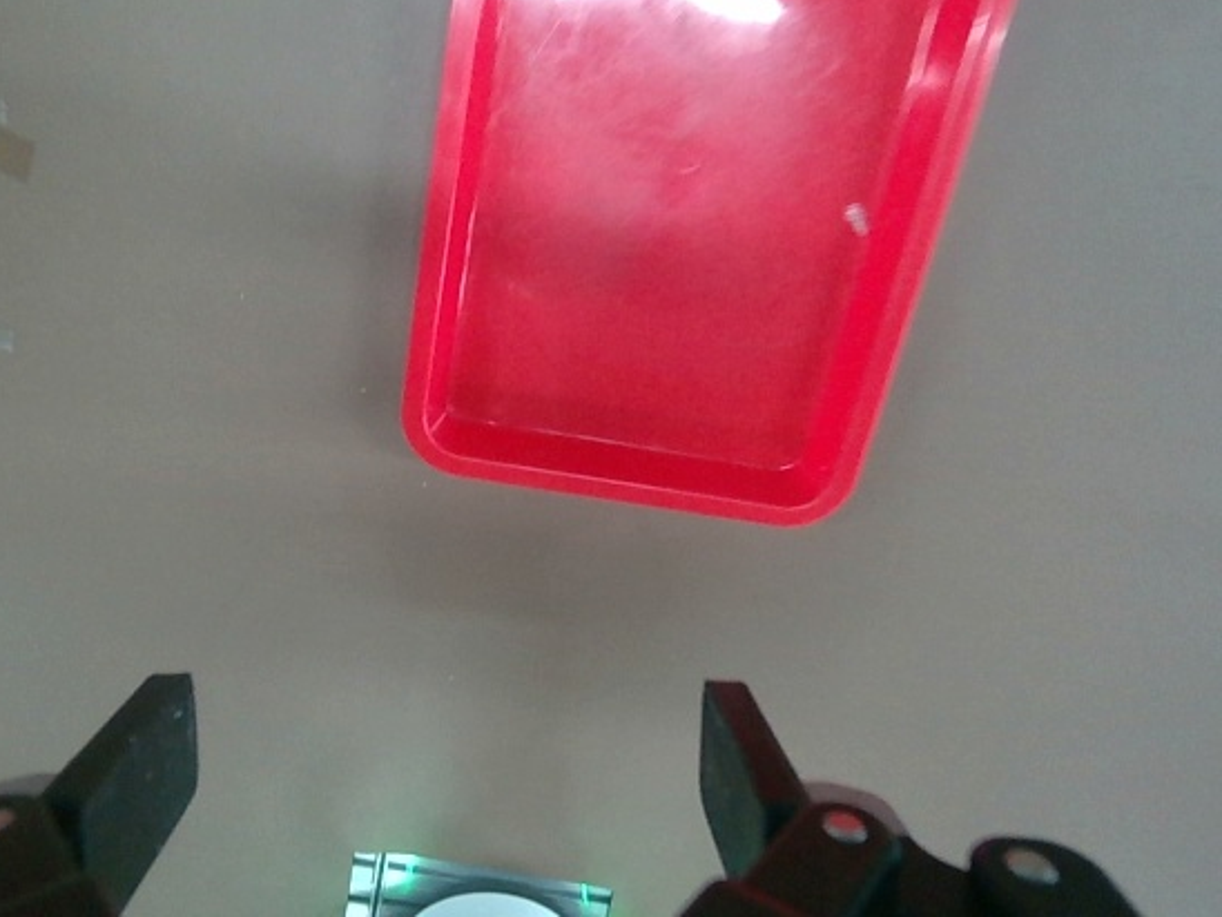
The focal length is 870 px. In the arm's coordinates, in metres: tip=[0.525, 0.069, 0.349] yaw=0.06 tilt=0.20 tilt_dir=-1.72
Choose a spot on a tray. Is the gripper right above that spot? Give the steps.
Tray: at (687, 224)
Where the gripper would land: (513, 303)
Gap right in the image ~ 0.097 m
Gap up in the image ~ 0.045 m
Image right, in the arm's axes = (cos(yaw), sin(yaw)) = (cos(0.06), sin(0.06)) = (0.998, 0.060)
Image up, in the arm's axes = (-sin(yaw), cos(yaw)) = (-0.060, 0.998)
Move = gap right * image right + gap up * image up = 0.097 * (0.998, 0.060) + 0.045 * (-0.060, 0.998) = (0.094, 0.051) m
Target = tip + move = (0.525, 0.069) + (0.094, 0.051) = (0.619, 0.120) m
Length of the move = sqrt(0.094**2 + 0.051**2) = 0.107 m
Lined up (within 0.02 m)? 0.107 >= 0.02, so no
